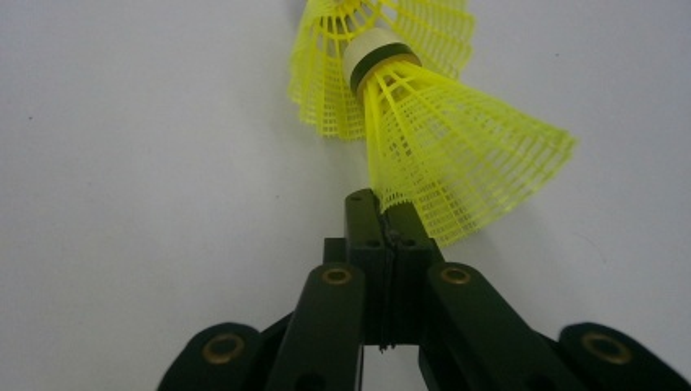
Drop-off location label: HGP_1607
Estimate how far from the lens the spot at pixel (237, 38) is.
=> The distance between the camera and the spot at pixel (237, 38) comes out to 15.2 cm.
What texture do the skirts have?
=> An open mesh grid
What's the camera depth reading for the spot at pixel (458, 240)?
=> The range from the camera to the spot at pixel (458, 240) is 12.4 cm.
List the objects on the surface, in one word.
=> Shuttlecocks
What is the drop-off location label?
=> The drop-off location label is HGP_1607.
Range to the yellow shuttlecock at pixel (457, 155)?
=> The image puts the yellow shuttlecock at pixel (457, 155) at a depth of 10.4 cm.
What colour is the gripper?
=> The gripper is black.
